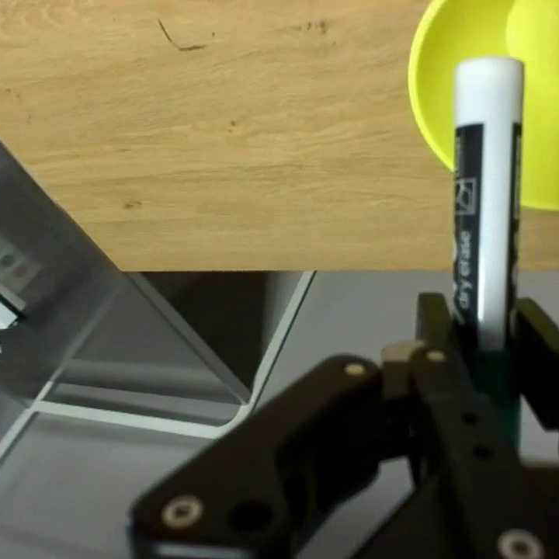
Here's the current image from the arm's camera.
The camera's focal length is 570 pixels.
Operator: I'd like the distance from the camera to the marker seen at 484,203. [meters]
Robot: Approximately 0.145m.
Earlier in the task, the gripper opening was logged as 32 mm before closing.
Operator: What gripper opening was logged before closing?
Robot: 32 mm.
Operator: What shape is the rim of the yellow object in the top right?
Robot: Its rim looks round, though part of it is out of view.
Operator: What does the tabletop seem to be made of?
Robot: It seems to be made of wood or a wood-look material.
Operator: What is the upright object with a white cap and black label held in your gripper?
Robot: A dry erase marker.
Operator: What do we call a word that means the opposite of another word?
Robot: It is called an antonym.
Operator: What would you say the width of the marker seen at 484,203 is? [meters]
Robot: Approximately 0.016m.
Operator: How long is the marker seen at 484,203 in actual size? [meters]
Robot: Approximately 0.084m.
